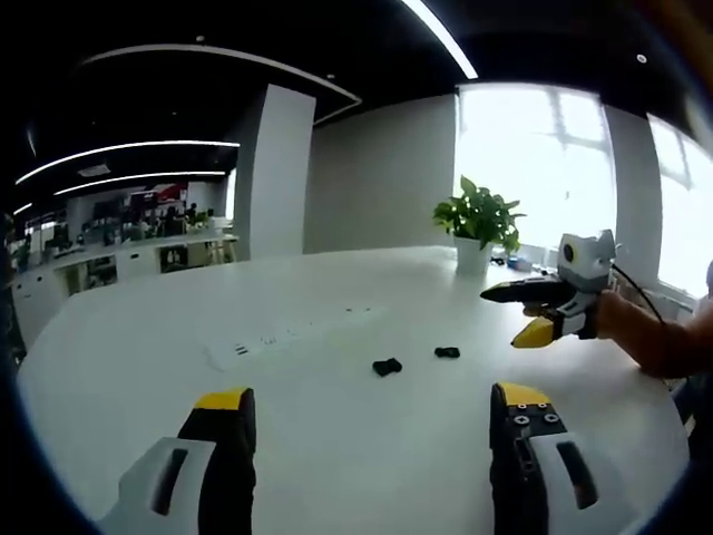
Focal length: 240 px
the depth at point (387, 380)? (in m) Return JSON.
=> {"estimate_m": 0.23}
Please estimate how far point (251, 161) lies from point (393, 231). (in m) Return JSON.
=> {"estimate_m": 1.79}
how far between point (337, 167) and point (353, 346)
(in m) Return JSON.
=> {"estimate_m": 3.25}
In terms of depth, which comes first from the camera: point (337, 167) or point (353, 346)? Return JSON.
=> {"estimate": "point (353, 346)"}
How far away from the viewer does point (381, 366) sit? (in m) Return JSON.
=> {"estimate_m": 0.25}
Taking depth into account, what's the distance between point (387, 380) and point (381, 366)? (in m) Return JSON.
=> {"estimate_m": 0.02}
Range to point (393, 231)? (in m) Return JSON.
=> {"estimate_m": 2.70}
